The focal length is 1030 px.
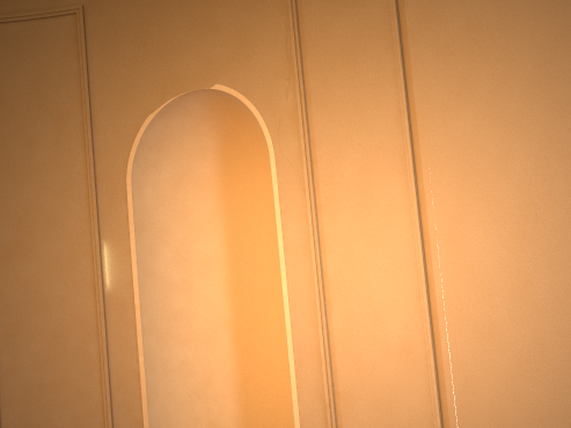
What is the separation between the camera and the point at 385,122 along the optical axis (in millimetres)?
5267

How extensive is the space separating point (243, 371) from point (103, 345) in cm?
84

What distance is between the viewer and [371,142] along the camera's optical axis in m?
5.32

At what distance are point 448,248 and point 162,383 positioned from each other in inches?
79.7

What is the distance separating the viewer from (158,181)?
20.5 feet

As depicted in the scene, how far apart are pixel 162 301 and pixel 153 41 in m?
1.53

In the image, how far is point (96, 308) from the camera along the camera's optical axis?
600 centimetres

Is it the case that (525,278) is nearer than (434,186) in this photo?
Yes

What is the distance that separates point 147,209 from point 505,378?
2530mm

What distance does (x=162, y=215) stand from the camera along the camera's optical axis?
6.23 metres

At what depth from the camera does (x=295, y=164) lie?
18.4 ft

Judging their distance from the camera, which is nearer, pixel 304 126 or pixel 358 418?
pixel 358 418

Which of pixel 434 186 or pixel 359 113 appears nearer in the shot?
pixel 434 186

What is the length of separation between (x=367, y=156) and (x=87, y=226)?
179 cm

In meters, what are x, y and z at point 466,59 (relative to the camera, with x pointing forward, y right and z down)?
(4.88, 0.86, -0.73)

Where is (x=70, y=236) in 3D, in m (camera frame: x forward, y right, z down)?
(6.10, -1.26, 0.14)

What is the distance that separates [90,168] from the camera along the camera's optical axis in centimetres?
613

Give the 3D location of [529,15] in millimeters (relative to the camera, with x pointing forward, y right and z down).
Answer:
(4531, 1076, -872)

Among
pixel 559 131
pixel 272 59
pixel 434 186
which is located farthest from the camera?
pixel 272 59

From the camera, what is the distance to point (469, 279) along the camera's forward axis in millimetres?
4787

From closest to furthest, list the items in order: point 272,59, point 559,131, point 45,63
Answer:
point 559,131
point 272,59
point 45,63

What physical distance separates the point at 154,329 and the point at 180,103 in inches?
52.4

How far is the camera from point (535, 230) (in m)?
4.46
